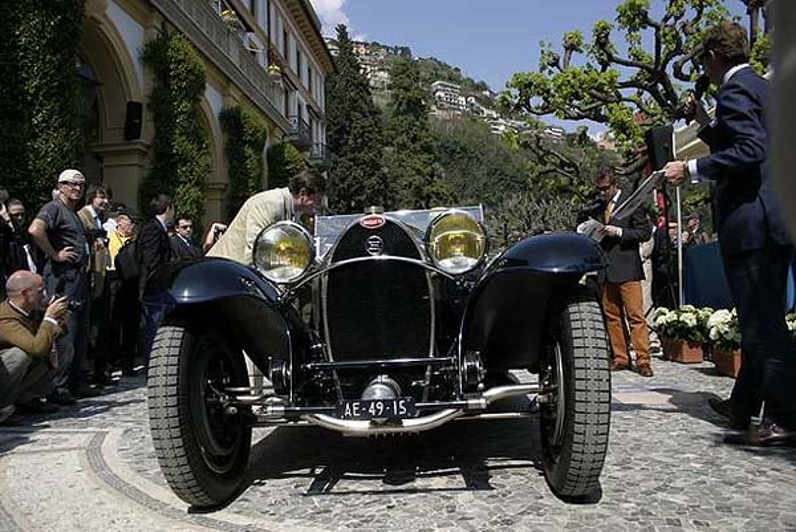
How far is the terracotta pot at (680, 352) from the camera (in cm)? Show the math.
Edges: (662, 349), (703, 353)
Actual span ≈ 37.6 cm
Span in pixels = √((703 - 662)² + (353 - 349)²) = 41 px
Focal length ≈ 680 px
Distance from the camera = focal length × actual span / span in pixels = 680 × 37.6 / 41 = 623.6 cm
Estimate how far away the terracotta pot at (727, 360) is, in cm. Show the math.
Edges: (728, 348), (728, 377)
Actual span ≈ 22.2 cm
Span in pixels = 377 - 348 = 29 px
Distance from the camera = focal length × actual span / span in pixels = 680 × 22.2 / 29 = 520.6 cm
